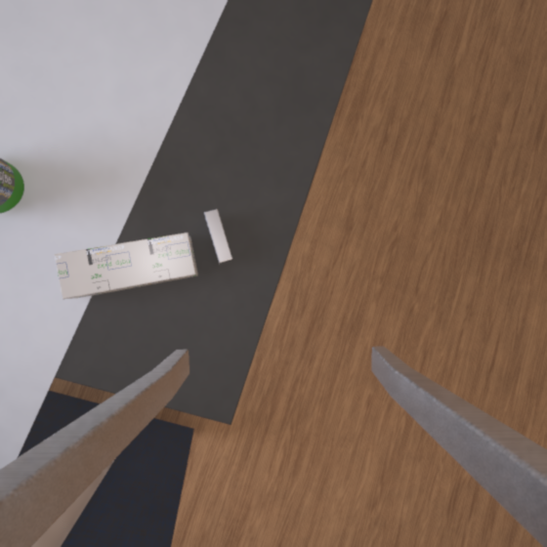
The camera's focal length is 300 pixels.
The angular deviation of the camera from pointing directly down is 10 deg.
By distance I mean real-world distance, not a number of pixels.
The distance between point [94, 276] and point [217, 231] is 12.7 centimeters.
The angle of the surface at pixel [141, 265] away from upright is 90 deg.
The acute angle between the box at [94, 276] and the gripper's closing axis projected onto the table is 10 deg.
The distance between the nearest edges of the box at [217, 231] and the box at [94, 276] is 2.2 centimeters.
